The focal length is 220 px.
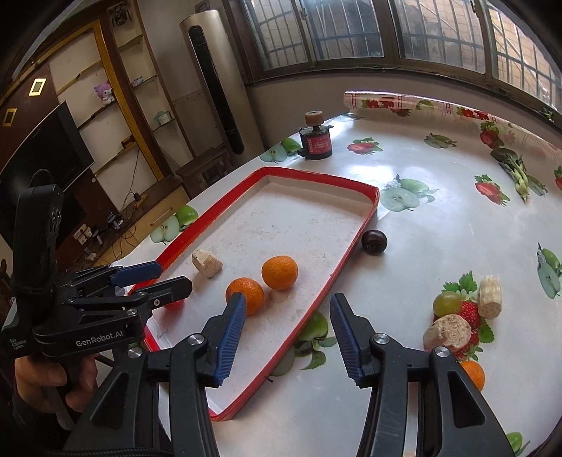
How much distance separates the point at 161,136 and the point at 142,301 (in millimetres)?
2040

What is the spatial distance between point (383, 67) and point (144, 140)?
6.373 ft

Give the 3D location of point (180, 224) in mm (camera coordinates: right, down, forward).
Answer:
(-180, -30, 334)

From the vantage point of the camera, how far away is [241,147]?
184.9 cm

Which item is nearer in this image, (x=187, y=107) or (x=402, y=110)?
(x=402, y=110)

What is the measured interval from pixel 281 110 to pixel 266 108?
0.619 feet

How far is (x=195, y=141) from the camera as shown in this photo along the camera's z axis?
181.8cm

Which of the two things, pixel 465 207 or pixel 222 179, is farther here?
pixel 222 179

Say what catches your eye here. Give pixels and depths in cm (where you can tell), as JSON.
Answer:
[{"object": "beige chunk", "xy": [207, 263], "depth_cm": 23.4}, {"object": "red-rimmed white tray", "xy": [350, 244]}, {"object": "black-and-red cylinder", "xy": [315, 142], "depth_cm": 37.0}, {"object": "small orange", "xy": [474, 374]}, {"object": "dark plum", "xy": [374, 242], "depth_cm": 21.0}]

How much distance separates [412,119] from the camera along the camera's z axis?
435mm

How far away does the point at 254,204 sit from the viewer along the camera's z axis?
1.086 feet

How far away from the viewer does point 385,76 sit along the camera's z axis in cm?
91.4

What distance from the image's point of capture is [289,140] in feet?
1.414

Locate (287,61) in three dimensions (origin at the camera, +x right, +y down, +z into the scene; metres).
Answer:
(0.007, -1.659, 1.474)

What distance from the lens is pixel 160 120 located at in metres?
1.461

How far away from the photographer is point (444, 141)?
364 mm

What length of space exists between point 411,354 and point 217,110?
6.680 ft

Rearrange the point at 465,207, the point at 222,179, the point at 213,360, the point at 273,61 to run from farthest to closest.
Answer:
the point at 273,61
the point at 222,179
the point at 465,207
the point at 213,360
